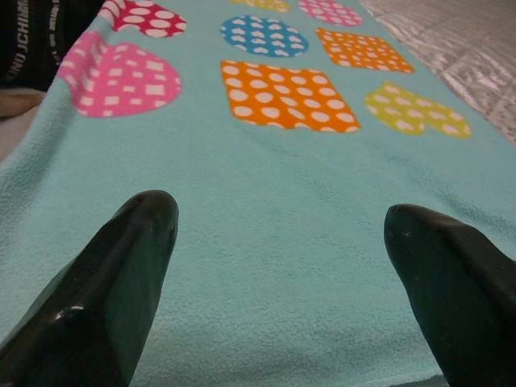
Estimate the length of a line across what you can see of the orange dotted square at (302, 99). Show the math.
Physical size ≈ 13.6 cm
Edges: (227, 91), (346, 104)
Size in the image = √((346 - 227)² + (104 - 91)²) = 120 px
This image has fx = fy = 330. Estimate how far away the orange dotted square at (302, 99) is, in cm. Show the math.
Distance from the camera = focal length · physical size / size in the image = 330 · 13.6 / 120 = 37.4 cm
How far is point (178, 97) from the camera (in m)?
0.32
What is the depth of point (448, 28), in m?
0.73
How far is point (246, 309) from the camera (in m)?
0.18
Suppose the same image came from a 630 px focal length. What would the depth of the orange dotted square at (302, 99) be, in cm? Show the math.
Distance from the camera = focal length · physical size / size in the image = 630 · 13.6 / 120 = 71.4 cm
